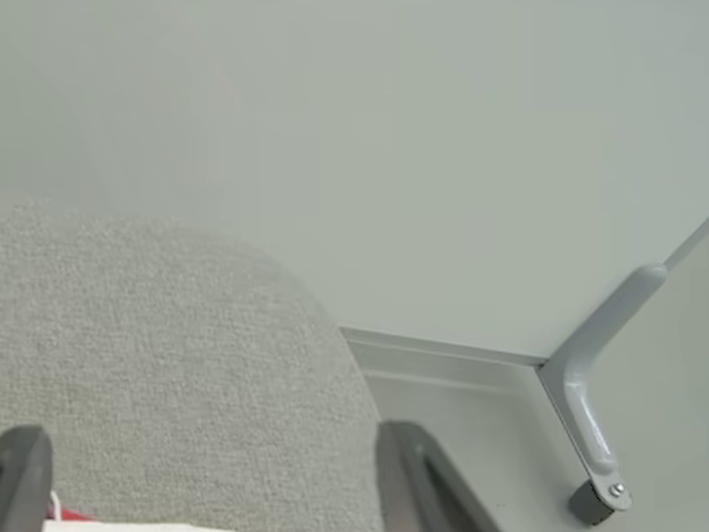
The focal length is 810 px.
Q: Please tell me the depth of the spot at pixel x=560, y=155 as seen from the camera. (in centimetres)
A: It's 80.4 cm away.
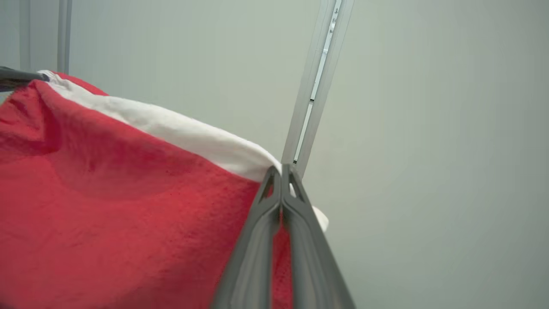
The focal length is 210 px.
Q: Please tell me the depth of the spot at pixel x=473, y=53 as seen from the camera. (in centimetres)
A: It's 37.8 cm away.
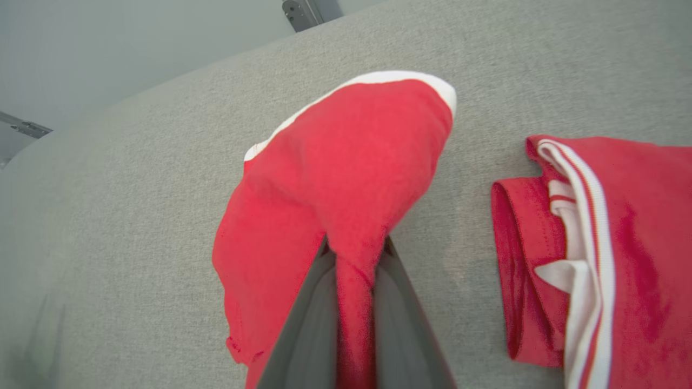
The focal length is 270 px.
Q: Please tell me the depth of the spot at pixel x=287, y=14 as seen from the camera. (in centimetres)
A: It's 53.3 cm away.
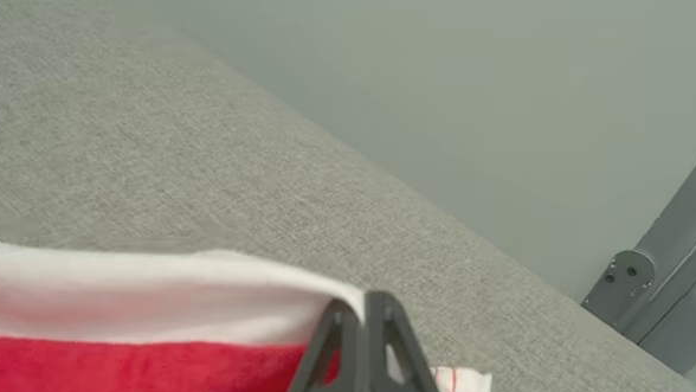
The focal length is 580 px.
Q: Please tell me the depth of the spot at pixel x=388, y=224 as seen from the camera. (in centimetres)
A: It's 24.7 cm away.
